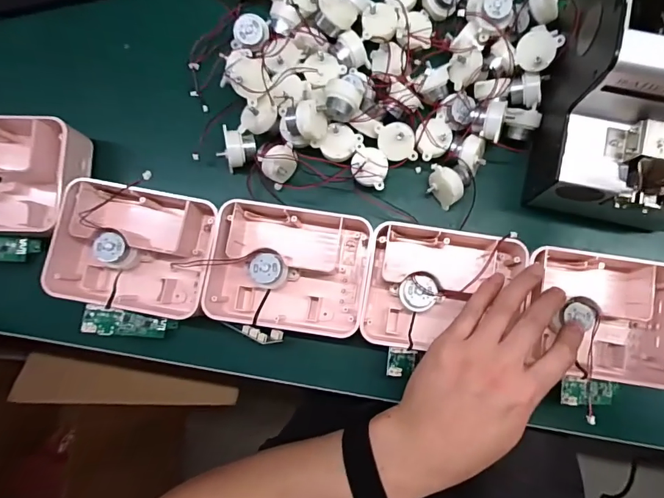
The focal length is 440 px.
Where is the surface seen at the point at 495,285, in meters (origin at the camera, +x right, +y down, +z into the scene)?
(0.128, 0.028, 0.331)

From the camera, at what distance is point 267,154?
0.385 m

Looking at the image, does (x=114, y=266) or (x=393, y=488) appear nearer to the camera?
(x=393, y=488)

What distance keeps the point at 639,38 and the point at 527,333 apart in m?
0.200

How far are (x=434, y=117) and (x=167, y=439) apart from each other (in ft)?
3.465

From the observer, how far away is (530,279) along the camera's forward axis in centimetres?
32.4

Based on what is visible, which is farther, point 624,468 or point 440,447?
point 624,468

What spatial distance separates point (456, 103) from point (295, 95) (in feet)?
0.461

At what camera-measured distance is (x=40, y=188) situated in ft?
1.390

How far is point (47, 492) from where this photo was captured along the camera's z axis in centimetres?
91.4

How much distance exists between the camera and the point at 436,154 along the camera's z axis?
1.234ft

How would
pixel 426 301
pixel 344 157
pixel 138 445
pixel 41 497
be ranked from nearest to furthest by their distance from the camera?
pixel 426 301 < pixel 344 157 < pixel 41 497 < pixel 138 445

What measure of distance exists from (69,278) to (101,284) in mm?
24

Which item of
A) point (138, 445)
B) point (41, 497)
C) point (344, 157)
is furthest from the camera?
point (138, 445)

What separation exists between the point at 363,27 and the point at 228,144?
159mm

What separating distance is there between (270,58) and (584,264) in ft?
1.051

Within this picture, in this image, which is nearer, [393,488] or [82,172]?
[393,488]

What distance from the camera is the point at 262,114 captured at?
38.4cm

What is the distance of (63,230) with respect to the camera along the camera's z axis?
1.245 feet

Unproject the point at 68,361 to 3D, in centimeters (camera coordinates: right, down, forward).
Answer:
(-37.0, 15.9, 66.2)

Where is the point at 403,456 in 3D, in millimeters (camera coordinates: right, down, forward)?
(48, 139, 291)

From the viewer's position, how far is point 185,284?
406 millimetres

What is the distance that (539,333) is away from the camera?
300 millimetres
